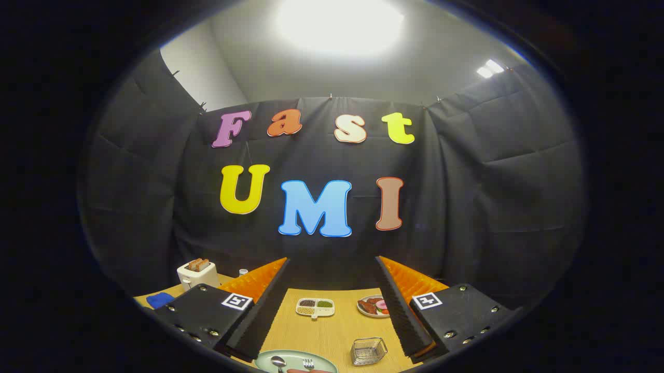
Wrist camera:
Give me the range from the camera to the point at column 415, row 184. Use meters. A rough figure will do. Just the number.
0.80
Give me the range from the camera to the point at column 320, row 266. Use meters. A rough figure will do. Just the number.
0.73
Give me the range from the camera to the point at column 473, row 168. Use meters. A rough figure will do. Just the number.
0.61
